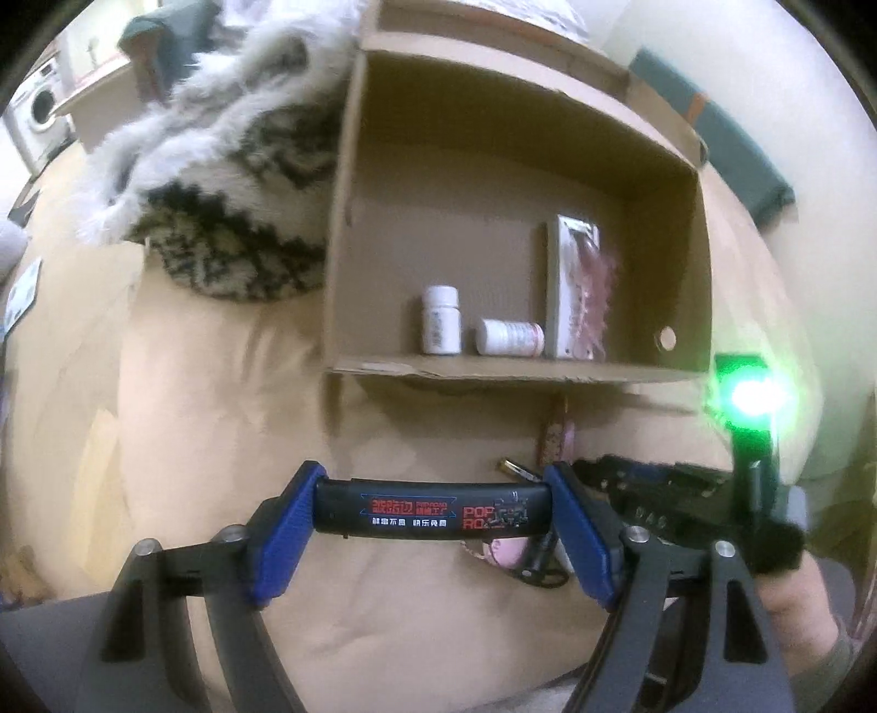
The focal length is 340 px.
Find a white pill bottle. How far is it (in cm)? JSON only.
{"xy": [443, 325], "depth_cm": 23.0}
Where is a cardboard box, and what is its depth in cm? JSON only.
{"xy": [467, 142], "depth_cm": 22.7}
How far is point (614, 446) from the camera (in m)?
0.260
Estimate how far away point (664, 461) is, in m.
0.268
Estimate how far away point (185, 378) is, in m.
0.198
